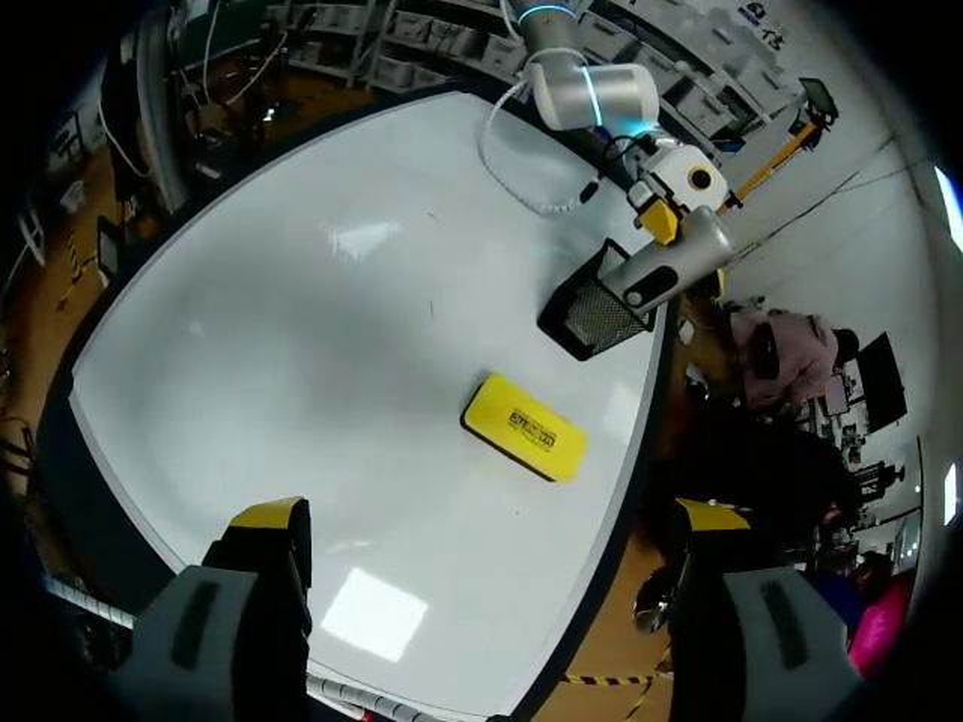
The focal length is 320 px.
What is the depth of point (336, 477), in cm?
21.2
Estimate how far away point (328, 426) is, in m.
0.22
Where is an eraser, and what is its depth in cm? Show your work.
Position in the image: (525, 427)
Opposite edges: (509, 458), (544, 405)
Size in the image = √((544 - 509)² + (458 - 405)²) = 64 px
True size ≈ 5.5 cm
Distance from the camera = focal length × true size / size in the image = 320 × 5.5 / 64 = 27.5 cm
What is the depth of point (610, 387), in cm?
34.6
